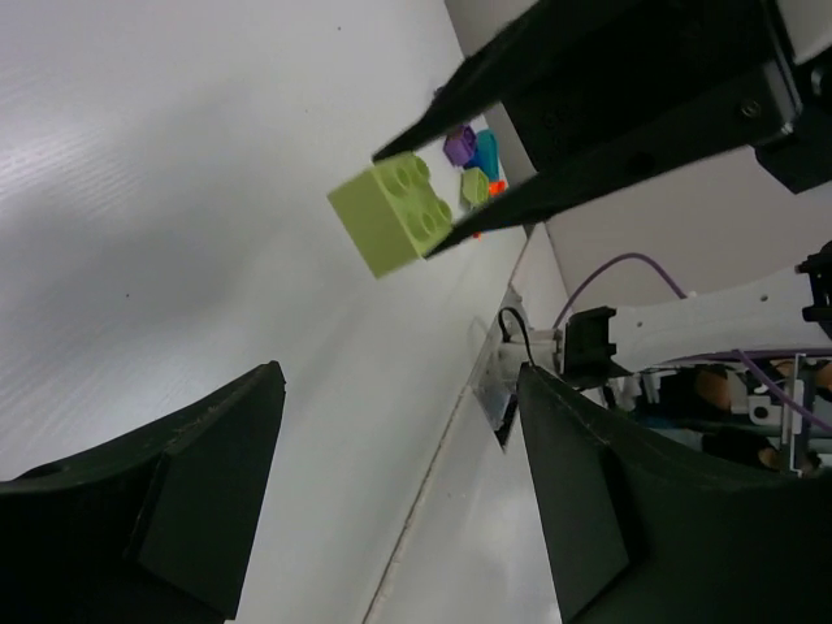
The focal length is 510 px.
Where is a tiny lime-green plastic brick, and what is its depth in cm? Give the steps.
Position in the image: (394, 217)
Opposite edges: (369, 169), (421, 256)
Size in the image = √((421 - 369)² + (256 - 169)²) = 101 px
Real size ≈ 3.1 cm
Distance from the camera = focal length × real size / size in the image = 510 × 3.1 / 101 = 15.7 cm
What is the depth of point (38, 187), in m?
0.249
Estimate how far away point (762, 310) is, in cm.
46.1
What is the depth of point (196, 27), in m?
0.335
